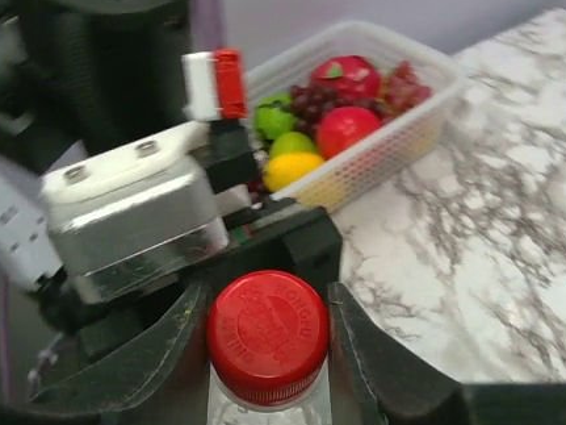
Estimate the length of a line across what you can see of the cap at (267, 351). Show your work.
Actual size ≈ 3.3 cm
Edges: (267, 271), (267, 405)
Size in the image = 405 − 271 = 134 px
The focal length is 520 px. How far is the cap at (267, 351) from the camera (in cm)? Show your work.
Distance from the camera = focal length × actual size ÷ size in the image = 520 × 3.3 ÷ 134 = 12.8 cm
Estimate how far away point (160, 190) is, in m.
0.13
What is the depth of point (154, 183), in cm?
13.1
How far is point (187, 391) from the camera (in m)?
0.10
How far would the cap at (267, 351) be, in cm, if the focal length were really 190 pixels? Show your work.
Distance from the camera = focal length × actual size ÷ size in the image = 190 × 3.3 ÷ 134 = 4.7 cm
